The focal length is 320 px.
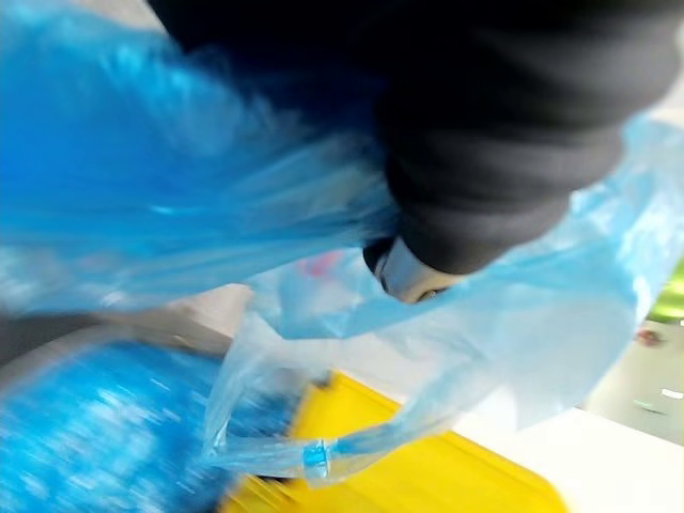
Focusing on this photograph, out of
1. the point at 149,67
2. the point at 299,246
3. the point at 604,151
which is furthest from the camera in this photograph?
the point at 299,246

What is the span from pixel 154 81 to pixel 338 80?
0.047 metres

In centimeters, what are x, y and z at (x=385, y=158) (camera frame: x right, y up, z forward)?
(0.8, 2.6, 7.8)

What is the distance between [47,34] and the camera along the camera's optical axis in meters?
0.078

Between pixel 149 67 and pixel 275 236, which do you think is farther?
pixel 275 236

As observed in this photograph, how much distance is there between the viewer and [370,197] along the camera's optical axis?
0.093m

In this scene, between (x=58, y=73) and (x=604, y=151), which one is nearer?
(x=604, y=151)

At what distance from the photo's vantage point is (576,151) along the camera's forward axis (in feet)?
0.176

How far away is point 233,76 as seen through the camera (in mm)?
75

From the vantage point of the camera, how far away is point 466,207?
0.209 ft

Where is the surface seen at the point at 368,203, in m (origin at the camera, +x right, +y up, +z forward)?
(0.005, 0.018, 0.093)

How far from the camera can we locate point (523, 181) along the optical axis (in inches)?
2.22

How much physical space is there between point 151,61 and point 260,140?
0.029 metres

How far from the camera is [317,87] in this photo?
0.072 meters

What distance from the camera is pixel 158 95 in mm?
83

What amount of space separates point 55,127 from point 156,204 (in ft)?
0.104

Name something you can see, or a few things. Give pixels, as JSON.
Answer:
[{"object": "flat yellow lid", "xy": [449, 482]}, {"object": "deeper-blue mass", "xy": [87, 438]}]

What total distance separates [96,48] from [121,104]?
0.013 metres
